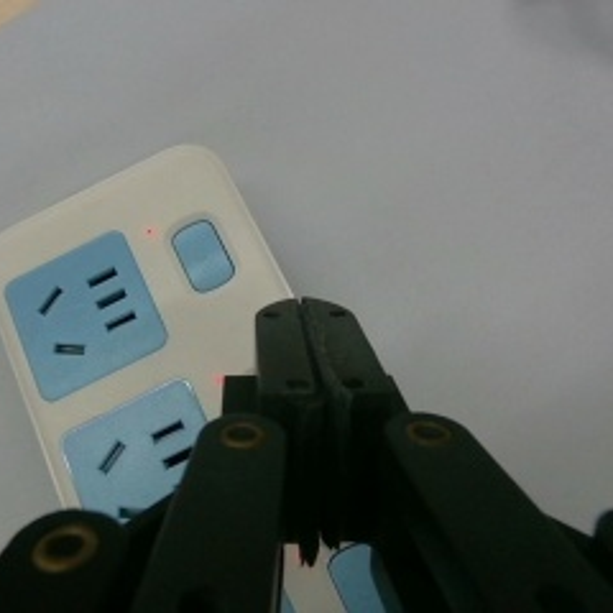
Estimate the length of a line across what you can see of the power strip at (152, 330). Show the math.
Actual size ≈ 6.9 cm
Endpoints: (23, 395), (277, 268)
Size in pixels = sqrt((277 - 23)^2 + (395 - 268)^2) = 284 px
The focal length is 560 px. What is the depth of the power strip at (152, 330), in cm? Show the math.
Distance from the camera = focal length * actual size / size in pixels = 560 * 6.9 / 284 = 13.6 cm
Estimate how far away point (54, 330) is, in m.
0.138
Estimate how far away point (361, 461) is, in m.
0.077
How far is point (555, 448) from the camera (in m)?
0.148
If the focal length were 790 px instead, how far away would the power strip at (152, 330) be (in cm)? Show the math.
Distance from the camera = focal length * actual size / size in pixels = 790 * 6.9 / 284 = 19.2 cm
